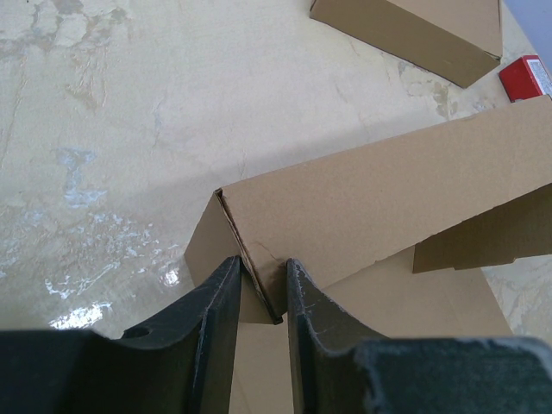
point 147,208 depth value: 304 millimeters
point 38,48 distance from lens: 312 millimeters
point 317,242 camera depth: 154 millimeters
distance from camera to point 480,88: 513 millimeters
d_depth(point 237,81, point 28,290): 115 millimeters
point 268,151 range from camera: 361 millimeters
